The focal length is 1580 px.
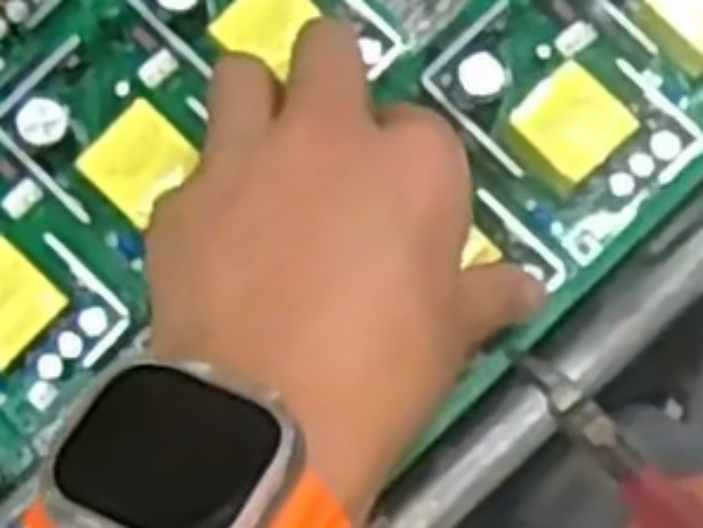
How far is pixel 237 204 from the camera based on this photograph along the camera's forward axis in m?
0.39

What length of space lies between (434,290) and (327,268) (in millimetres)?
30

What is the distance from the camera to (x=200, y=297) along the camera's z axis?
37.9 centimetres

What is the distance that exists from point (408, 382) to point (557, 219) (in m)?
0.14

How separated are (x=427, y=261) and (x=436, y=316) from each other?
0.044ft

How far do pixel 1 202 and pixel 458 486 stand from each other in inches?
8.81

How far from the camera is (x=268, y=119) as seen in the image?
16.56 inches

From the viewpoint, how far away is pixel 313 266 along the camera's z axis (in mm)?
371

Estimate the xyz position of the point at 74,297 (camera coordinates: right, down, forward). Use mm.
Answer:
(-82, 10, 467)

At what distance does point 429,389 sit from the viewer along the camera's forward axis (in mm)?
377

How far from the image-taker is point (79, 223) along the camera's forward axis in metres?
0.47

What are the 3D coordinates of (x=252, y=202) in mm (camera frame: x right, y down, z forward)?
(-24, -15, 387)

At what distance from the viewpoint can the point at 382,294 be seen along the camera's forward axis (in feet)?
1.22

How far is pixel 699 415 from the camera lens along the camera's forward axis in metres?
1.41

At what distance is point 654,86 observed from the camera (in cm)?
48.4

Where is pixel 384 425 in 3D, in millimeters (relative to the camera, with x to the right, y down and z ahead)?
(7, 36, 358)

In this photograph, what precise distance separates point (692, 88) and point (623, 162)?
3.4cm

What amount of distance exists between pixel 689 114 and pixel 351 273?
0.543 feet

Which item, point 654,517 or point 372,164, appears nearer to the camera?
point 372,164
